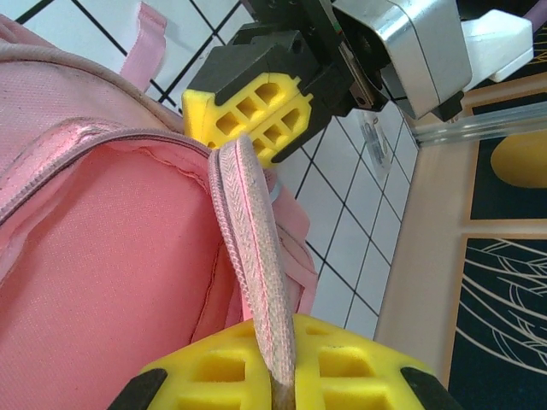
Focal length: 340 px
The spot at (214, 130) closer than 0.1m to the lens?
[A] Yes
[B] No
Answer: B
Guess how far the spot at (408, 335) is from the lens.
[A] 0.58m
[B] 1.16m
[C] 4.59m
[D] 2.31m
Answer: A
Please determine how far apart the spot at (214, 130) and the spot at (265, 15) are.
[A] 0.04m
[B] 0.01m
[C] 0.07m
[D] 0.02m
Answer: C
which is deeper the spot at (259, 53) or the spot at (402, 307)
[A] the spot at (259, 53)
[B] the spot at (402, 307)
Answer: B
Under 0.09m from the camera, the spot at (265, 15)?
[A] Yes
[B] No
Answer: B
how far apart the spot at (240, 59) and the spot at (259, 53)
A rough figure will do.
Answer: 0.01m
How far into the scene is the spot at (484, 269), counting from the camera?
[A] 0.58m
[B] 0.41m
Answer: A
